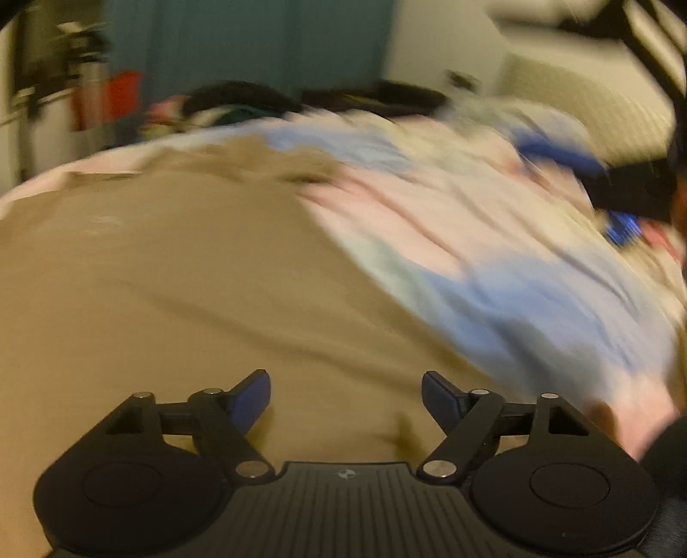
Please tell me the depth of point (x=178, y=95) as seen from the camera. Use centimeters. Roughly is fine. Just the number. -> 126
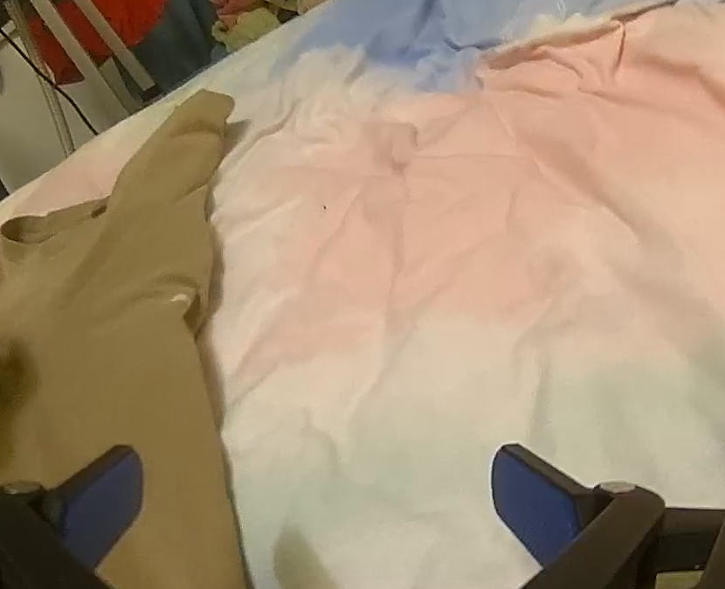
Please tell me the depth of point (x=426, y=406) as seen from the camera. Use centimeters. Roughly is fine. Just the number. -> 22
